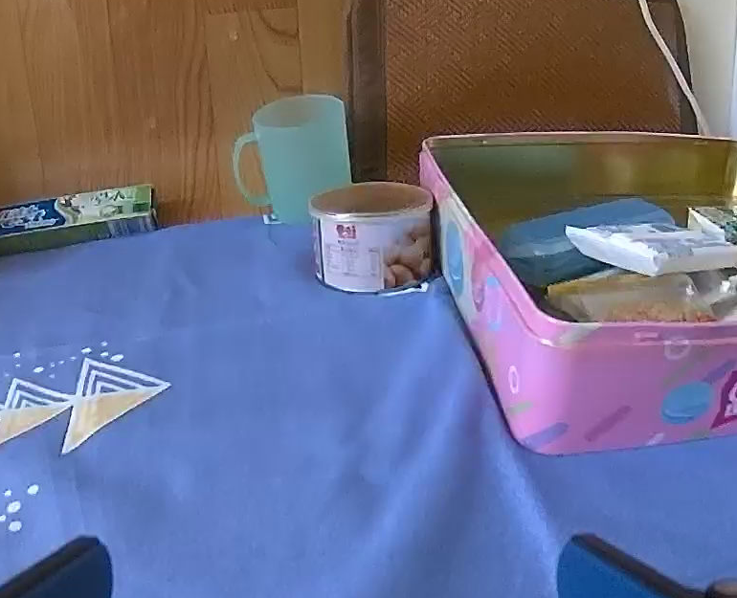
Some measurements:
Question: Quick sanity check: the spot at pixel (390,78) more than 55 inches out from the camera? Reply YES or NO.
Answer: NO.

Question: Using depth, how far is the spot at pixel (480,411) from the spot at pixel (390,78)? Round it.
Answer: About 16 inches.

Question: Need the closer of the spot at pixel (480,411) and the spot at pixel (108,83) to the camera.
Answer: The spot at pixel (480,411).

Question: how far behind the spot at pixel (469,489), depth-wise, is the spot at pixel (22,101)? Round it.
Answer: About 13 inches.

Question: Which is more close to camera, the spot at pixel (314,454) or the spot at pixel (57,378)?
Answer: The spot at pixel (314,454).

Question: What's the distance between the spot at pixel (57,378) and the spot at pixel (22,101)? Round it.
Answer: About 14 inches.

